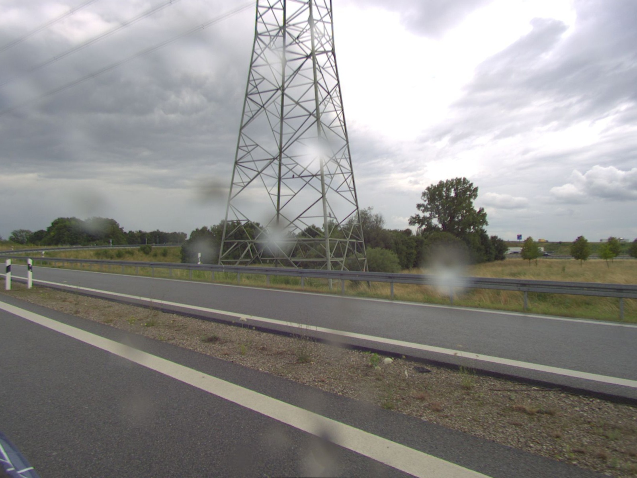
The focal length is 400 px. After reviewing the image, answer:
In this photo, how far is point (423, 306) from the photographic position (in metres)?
10.9

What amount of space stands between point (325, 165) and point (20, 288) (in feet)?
69.9

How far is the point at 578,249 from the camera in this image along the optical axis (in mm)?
75287

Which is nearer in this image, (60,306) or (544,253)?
(60,306)

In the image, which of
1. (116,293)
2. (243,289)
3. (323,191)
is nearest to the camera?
(116,293)

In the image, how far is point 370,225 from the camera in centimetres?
6150

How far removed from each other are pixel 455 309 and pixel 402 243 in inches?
2771

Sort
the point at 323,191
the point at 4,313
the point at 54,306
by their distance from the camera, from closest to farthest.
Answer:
the point at 4,313 → the point at 54,306 → the point at 323,191

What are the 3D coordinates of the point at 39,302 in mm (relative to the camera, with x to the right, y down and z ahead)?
(-7742, 1717, 10813)

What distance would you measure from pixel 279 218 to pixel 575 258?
6321 cm

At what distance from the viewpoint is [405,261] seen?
7519 cm

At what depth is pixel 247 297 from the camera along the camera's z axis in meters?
12.5

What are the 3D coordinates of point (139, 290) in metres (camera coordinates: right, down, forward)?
(-6.40, 1.79, 13.99)

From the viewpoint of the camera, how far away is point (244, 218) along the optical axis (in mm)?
31981

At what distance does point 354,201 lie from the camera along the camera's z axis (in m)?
36.7

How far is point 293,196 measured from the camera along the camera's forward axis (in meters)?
39.7

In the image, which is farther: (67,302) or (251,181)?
(251,181)

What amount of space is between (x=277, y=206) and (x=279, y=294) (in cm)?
2741

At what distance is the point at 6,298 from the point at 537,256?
265 feet

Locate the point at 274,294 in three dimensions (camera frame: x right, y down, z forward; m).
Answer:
(-1.53, 1.86, 13.79)

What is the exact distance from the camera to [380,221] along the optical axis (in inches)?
2409

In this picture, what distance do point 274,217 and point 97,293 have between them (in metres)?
28.1

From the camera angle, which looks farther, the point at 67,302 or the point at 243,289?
the point at 243,289
